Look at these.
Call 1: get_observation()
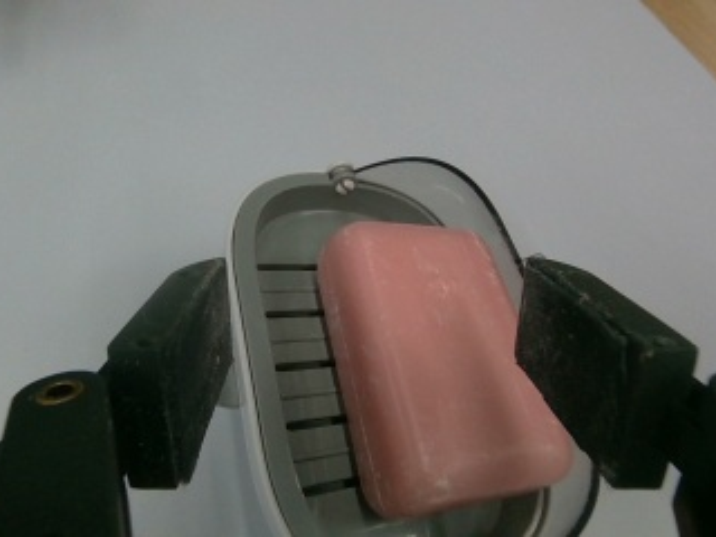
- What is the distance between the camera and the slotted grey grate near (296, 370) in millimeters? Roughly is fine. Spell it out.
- One hundred twenty-six millimetres
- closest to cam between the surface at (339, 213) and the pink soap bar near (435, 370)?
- The pink soap bar near (435, 370)
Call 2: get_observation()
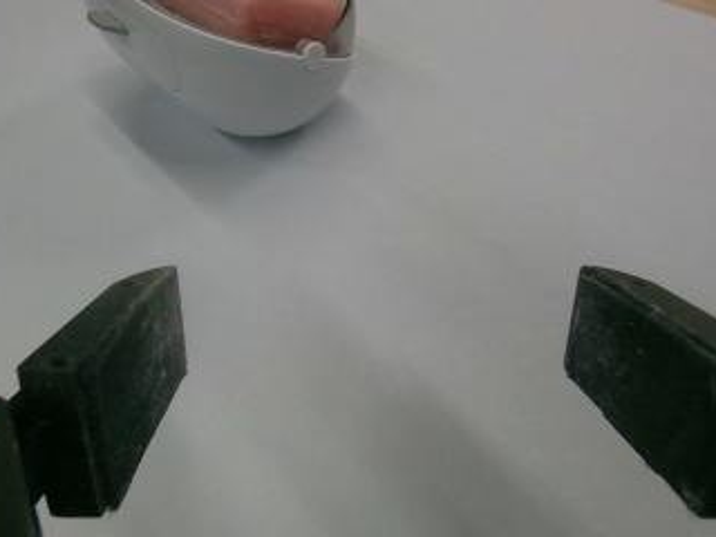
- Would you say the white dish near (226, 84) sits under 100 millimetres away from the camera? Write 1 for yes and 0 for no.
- 0
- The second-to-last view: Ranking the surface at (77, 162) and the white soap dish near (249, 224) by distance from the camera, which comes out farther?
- The surface at (77, 162)
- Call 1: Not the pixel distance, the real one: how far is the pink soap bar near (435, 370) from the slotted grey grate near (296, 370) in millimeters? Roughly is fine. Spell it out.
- Thirty-six millimetres
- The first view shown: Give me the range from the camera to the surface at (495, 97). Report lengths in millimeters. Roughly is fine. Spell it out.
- Two hundred forty-seven millimetres
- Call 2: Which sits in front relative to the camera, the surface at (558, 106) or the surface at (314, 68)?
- The surface at (314, 68)
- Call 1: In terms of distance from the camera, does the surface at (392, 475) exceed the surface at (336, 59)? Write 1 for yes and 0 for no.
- 0
